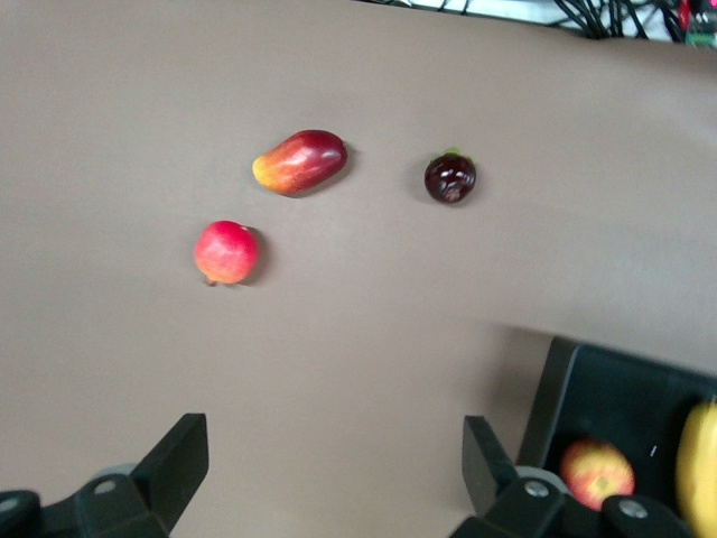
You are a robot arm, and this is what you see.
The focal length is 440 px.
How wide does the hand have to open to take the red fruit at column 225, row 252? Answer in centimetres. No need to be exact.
8 centimetres
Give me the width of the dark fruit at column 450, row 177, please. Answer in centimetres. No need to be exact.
6 centimetres
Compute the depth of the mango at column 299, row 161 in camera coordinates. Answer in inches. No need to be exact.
21 inches
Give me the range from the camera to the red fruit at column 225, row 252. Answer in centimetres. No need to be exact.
52 centimetres
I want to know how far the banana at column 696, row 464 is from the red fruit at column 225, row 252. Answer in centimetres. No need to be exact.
60 centimetres
